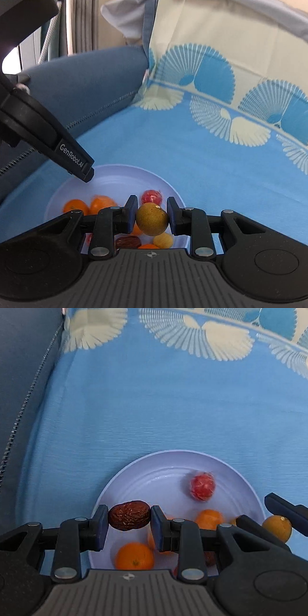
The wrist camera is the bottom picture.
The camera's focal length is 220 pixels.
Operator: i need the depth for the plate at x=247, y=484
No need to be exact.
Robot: 0.24m.
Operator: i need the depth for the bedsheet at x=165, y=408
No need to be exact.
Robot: 0.31m.
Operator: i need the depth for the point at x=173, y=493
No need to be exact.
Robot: 0.24m.
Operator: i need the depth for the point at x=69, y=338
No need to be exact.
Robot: 0.36m.
